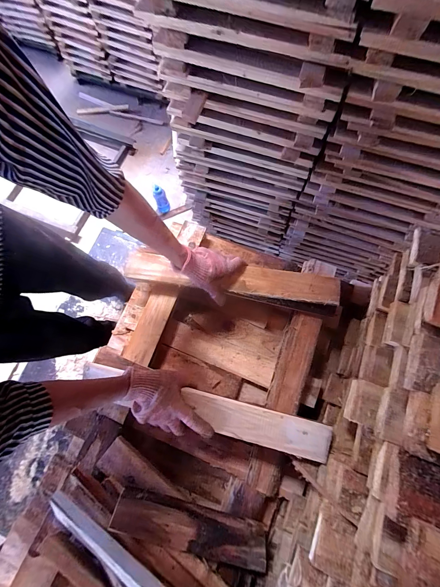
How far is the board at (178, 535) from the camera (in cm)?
44.9
